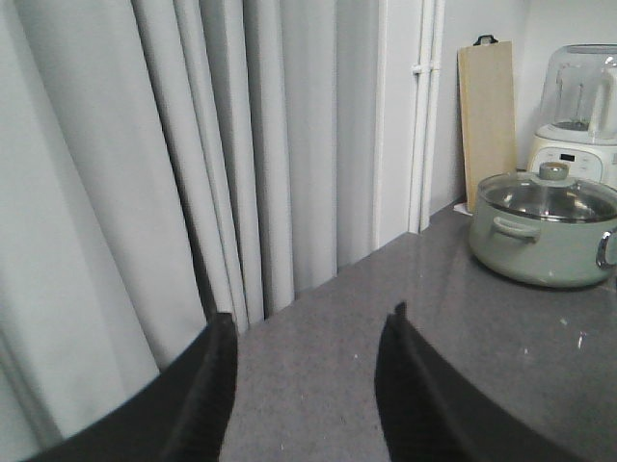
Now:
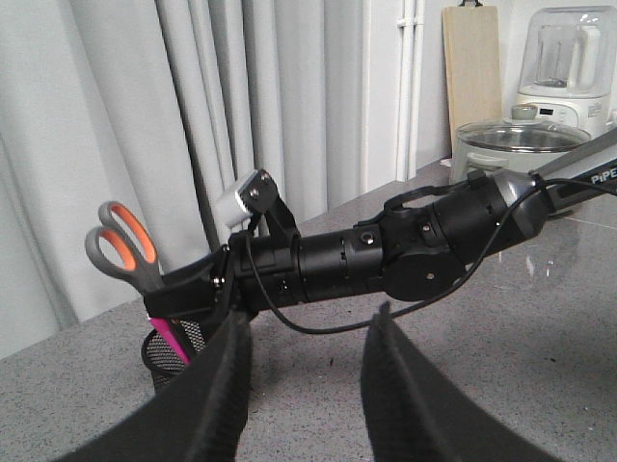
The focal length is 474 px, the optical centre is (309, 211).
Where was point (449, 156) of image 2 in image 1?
[463, 200]
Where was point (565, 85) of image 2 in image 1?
[586, 128]
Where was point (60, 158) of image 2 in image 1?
[37, 268]
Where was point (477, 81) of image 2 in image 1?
[492, 122]
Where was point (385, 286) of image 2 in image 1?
moved
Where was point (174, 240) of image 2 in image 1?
[170, 328]
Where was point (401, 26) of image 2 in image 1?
[416, 73]
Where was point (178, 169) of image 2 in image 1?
[176, 253]
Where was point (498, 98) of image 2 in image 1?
[512, 137]
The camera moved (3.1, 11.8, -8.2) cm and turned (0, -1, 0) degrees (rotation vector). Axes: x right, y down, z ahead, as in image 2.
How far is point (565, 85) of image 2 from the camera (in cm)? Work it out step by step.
In image 1: (586, 128)
Lens distortion: small
Without the rotation = (586, 128) rotated by (0, 1, 0) degrees = (597, 127)
Shift in y = 127 - 85 = 42 px
Pixels from centre = 127 - 211 = -84 px
Depth = (focal length * move down - pixels from centre * move ahead) / shift = (474 * 11.8 - (-84) * (-8.2)) / 42 = (5593.2 - 688.8) / 42 = 4904.4 / 42 = 116.8 cm
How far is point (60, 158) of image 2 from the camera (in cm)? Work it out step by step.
In image 1: (37, 268)
Lens distortion: small
Without the rotation = (37, 268) rotated by (0, 1, 0) degrees = (48, 267)
Shift in y = 267 - 158 = 109 px
Pixels from centre = 267 - 211 = 56 px
Depth = (focal length * move down - pixels from centre * move ahead) / shift = (474 * 11.8 - 56 * (-8.2)) / 109 = (5593.2 - (-459.2)) / 109 = 6052.4 / 109 = 55.5 cm
